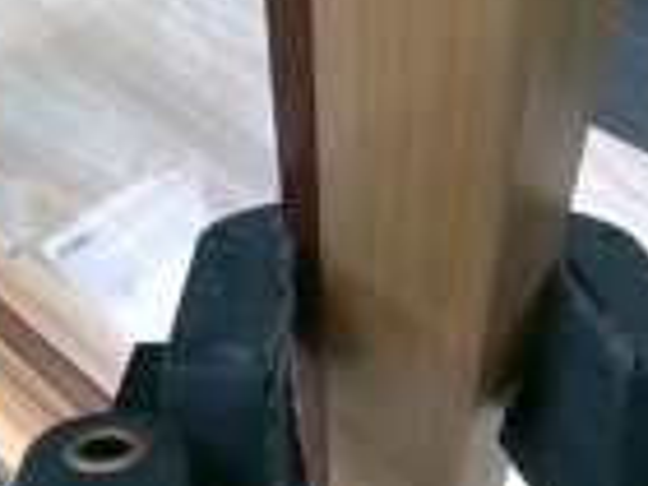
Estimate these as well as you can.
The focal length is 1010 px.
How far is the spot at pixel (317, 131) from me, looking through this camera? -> about 7.9 cm
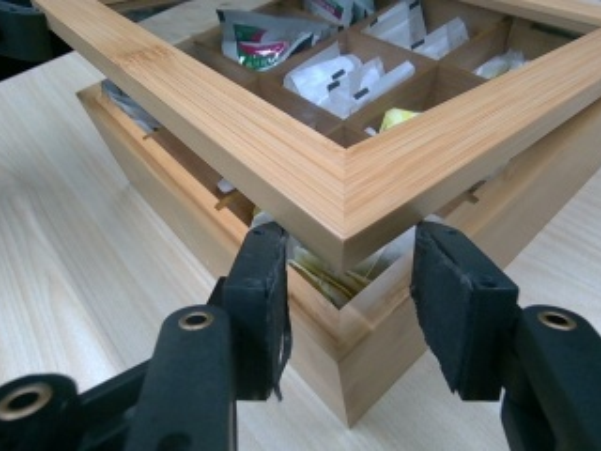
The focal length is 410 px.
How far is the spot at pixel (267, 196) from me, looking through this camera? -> about 9.3 cm
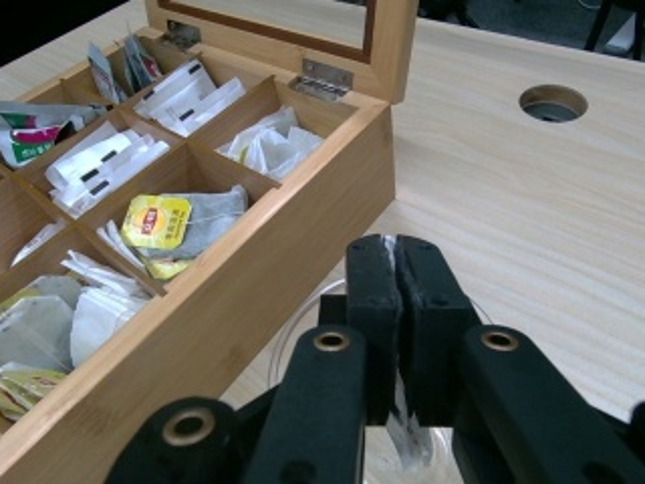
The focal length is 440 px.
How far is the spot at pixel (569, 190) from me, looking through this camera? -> about 27.2 cm
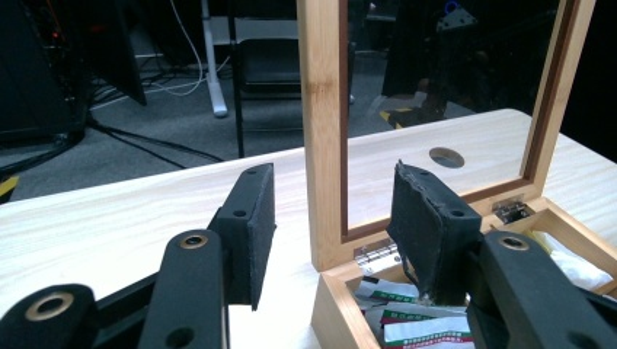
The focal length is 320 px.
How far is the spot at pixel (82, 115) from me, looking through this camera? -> about 137.6 cm
